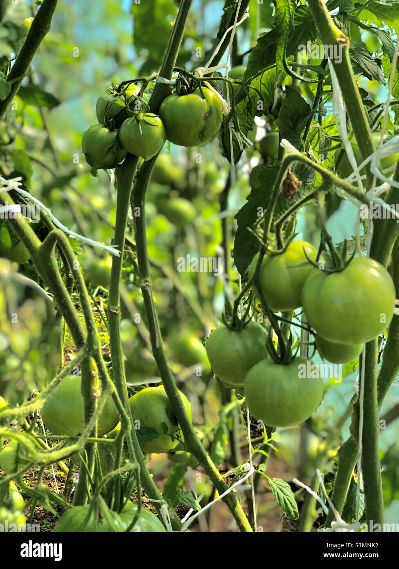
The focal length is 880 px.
Which object has the greater depth, the cluster of green tomatoes at (327,316) or the small unripe tomato at (143,135)? Tell me briefly. I think the small unripe tomato.
Next, the distance between the thick green stem at (160,355) and the small unripe tomato at (143,135). [millimetres] Tell me briefly. Around 223 mm.
Compared to 20 mm, is the small unripe tomato at (143,135) wider? yes
Would the cluster of green tomatoes at (327,316) make it through a 200 mm-wide passage? yes
